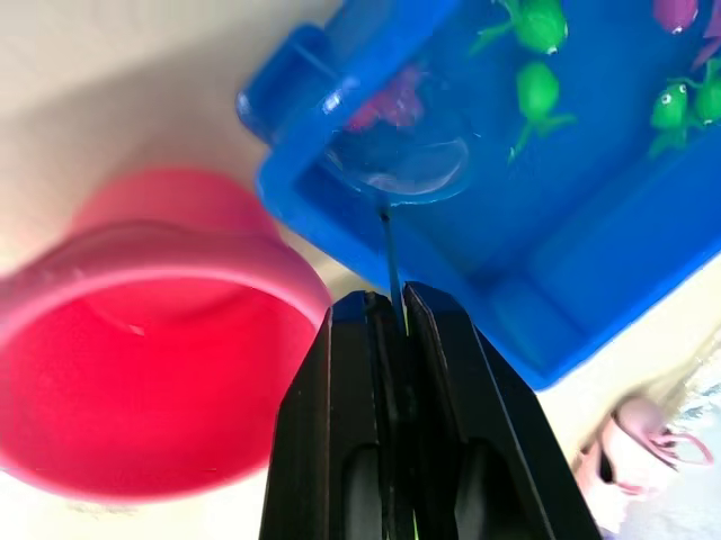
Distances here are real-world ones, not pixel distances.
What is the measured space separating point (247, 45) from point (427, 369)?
16.2 centimetres

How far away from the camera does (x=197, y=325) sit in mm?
214

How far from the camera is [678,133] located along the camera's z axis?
242mm

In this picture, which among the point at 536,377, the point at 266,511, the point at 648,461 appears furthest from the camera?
the point at 648,461

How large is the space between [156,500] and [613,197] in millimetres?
277

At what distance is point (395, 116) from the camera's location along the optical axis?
188 mm

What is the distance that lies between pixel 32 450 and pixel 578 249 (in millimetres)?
270

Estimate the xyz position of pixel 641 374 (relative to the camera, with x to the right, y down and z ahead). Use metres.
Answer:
(0.277, 0.107, 0.435)

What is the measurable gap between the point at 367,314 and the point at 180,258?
54 millimetres

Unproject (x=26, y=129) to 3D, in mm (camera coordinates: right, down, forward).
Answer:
(-130, -53, 170)

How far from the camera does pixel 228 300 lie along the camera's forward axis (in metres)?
0.215

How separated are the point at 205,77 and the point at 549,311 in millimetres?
213

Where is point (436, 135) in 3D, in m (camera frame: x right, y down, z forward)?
(0.034, -0.058, 0.198)

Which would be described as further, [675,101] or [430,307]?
[675,101]

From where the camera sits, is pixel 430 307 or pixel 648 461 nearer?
pixel 430 307

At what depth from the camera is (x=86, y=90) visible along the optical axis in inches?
6.67

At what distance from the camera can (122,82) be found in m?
0.172

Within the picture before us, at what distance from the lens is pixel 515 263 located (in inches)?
10.67

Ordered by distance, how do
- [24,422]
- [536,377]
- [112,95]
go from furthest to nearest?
[536,377] → [112,95] → [24,422]

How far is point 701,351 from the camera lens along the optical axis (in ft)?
1.461

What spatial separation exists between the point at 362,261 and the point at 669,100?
18.9 cm

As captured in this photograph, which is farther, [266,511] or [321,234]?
[321,234]

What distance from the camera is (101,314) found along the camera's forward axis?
7.54 inches
